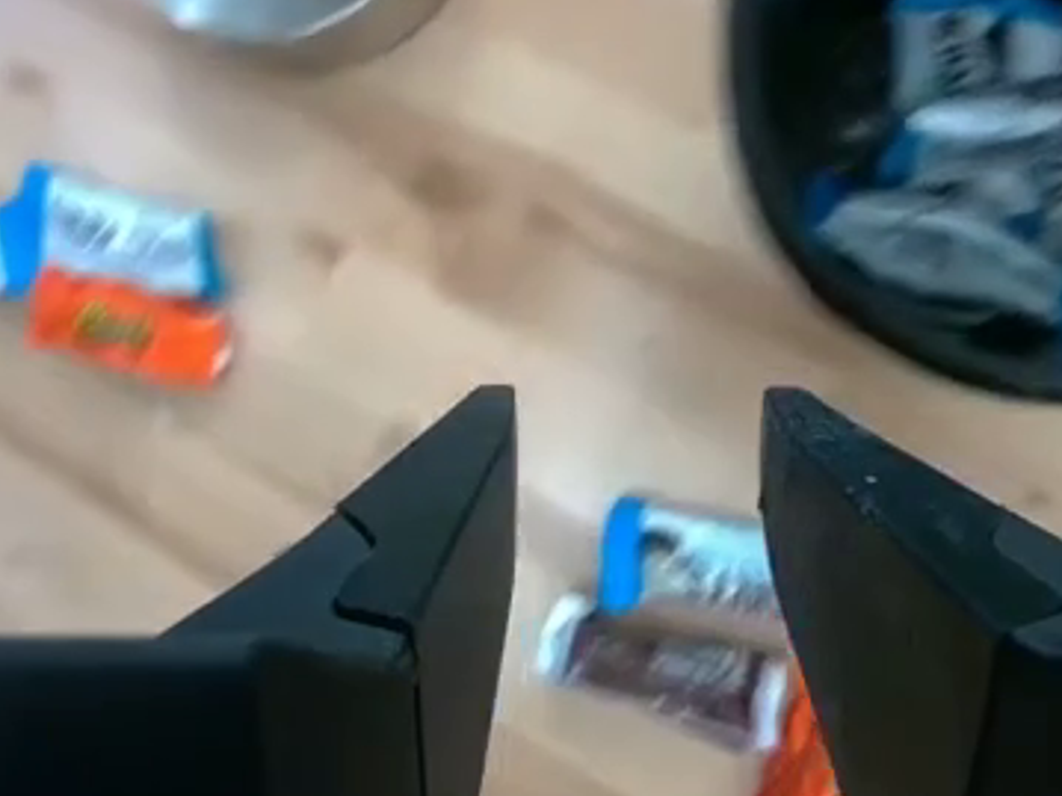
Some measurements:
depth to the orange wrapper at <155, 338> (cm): 33.9
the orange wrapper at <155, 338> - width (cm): 2.8
